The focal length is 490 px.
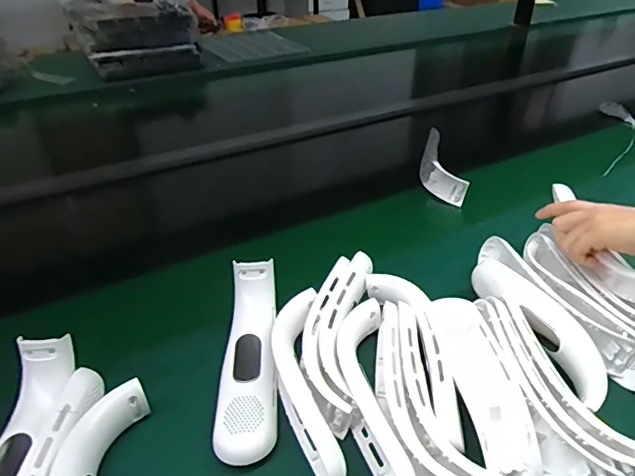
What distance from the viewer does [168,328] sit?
55.3 cm

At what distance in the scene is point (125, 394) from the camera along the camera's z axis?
1.364 feet

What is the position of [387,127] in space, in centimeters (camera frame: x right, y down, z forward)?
(24.2, -37.9, 168.0)

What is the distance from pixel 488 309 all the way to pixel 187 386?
0.300 meters

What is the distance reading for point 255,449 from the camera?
38.7cm

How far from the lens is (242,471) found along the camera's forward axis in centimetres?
39.6

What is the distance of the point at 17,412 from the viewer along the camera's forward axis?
16.65 inches

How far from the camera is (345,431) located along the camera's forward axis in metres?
0.416

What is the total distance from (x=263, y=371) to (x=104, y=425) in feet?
0.438

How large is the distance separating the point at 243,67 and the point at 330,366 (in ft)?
3.887

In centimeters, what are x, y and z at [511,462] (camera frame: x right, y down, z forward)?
(14.8, 17.1, 36.4)

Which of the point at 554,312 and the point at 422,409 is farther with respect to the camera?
the point at 554,312

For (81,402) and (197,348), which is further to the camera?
(197,348)

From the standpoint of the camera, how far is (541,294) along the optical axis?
481mm

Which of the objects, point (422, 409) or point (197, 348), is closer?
point (422, 409)

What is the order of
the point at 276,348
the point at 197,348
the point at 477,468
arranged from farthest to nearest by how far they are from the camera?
the point at 197,348, the point at 276,348, the point at 477,468

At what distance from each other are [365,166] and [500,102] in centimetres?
61.3

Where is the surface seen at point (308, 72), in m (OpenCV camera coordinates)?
(-0.027, -0.539, 1.612)

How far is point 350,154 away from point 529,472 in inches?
53.31

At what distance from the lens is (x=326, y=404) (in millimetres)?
409

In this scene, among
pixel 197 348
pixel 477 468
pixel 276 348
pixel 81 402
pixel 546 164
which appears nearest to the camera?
pixel 477 468

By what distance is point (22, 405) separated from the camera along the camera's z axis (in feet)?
1.396

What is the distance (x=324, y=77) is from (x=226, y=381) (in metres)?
1.405
